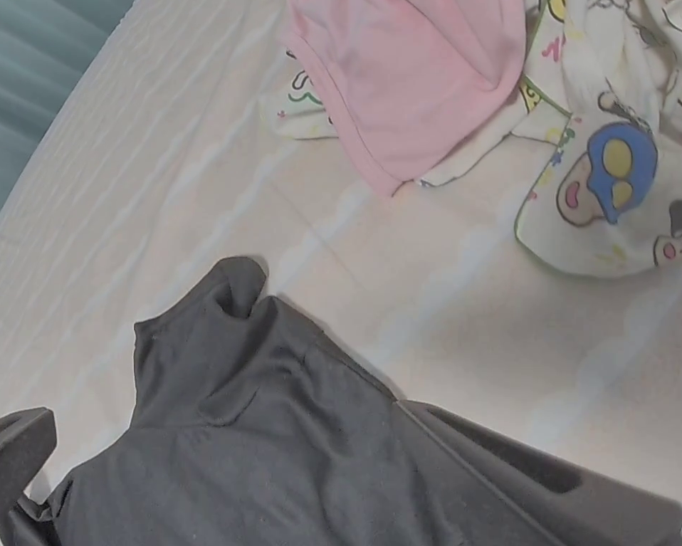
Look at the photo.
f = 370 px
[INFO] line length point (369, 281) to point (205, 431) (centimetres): 14
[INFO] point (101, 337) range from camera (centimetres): 32
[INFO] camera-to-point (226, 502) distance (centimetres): 20
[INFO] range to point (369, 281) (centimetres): 21
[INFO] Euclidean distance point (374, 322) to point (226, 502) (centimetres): 14
